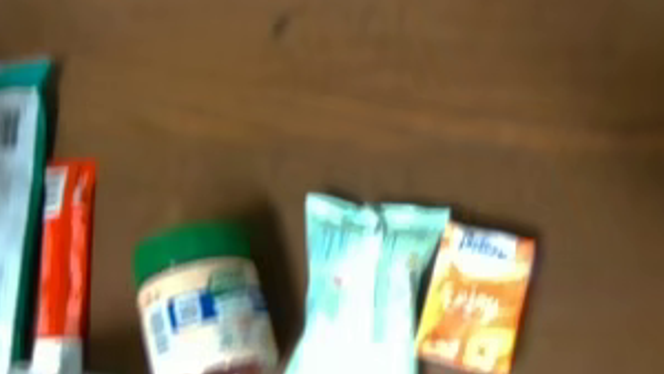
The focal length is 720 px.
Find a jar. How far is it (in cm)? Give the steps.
Pixel: (211, 346)
Opposite edges: (141, 322), (261, 294)
Apparent span = √((261 − 141)² + (322 − 294)²) = 123 px
True span ≈ 6.4 cm
Distance from the camera = focal length × true span / apparent span = 720 × 6.4 / 123 = 37.5 cm
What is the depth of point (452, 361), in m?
0.408
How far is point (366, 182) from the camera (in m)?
0.449
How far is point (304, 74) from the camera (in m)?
0.479
